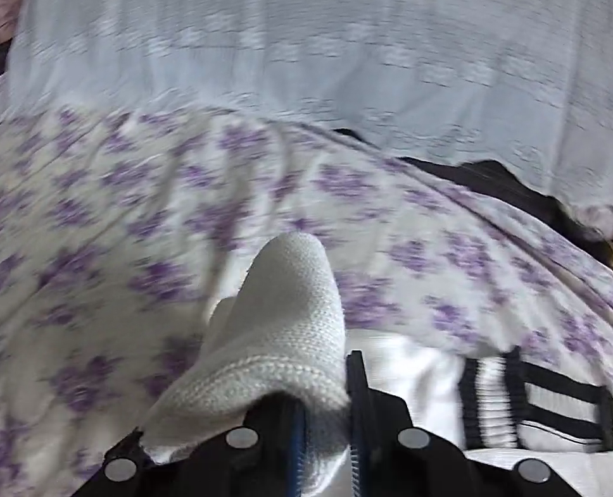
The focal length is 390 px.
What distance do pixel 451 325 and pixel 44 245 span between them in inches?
14.45

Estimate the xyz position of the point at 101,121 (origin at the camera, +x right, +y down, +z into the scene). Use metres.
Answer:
(-0.307, -0.192, 0.503)

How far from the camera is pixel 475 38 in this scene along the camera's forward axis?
45.5 centimetres

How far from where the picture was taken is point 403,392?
22.7 cm

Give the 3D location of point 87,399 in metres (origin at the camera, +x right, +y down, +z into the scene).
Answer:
(-0.134, 0.089, 0.196)

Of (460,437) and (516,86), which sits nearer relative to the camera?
(460,437)

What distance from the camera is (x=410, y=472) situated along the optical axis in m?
0.064

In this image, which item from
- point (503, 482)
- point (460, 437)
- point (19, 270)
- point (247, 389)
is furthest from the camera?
point (19, 270)

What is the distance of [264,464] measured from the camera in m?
0.067

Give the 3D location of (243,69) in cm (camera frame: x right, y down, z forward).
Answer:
(-10.1, -28.2, 56.4)

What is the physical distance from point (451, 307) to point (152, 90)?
0.548 metres

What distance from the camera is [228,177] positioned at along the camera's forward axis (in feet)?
1.386

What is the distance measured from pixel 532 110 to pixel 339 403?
56.0 cm

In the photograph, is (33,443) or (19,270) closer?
(33,443)

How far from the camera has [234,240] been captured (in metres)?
0.328

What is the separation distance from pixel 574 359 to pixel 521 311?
78 millimetres

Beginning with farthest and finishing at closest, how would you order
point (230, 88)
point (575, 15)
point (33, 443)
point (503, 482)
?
point (230, 88) → point (575, 15) → point (33, 443) → point (503, 482)

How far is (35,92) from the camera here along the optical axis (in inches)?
20.58

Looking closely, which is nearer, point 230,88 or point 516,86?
point 516,86

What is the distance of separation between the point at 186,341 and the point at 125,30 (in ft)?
1.833

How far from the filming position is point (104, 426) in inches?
7.29

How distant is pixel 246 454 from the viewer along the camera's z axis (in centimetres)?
6.7

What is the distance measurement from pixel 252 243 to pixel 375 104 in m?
0.336
